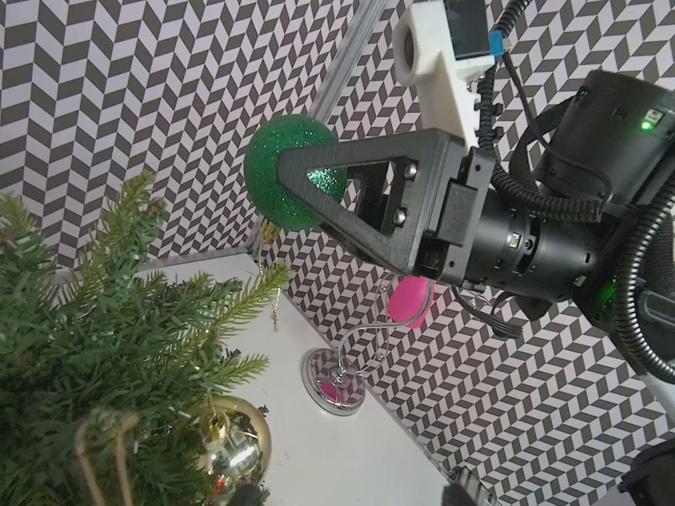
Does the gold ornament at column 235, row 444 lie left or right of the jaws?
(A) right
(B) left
B
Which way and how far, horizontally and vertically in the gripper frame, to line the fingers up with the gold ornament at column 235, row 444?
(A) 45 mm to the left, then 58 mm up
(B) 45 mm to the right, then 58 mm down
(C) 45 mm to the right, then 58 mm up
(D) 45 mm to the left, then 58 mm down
D
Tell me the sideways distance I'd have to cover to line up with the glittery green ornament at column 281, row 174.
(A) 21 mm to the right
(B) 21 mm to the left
B
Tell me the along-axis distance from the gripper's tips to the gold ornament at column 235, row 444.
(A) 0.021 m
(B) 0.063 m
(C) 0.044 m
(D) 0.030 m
B
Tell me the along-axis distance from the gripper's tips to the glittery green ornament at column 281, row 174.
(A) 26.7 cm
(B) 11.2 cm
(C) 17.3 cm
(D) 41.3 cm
B
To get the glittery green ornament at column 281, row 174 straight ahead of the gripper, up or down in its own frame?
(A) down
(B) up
B
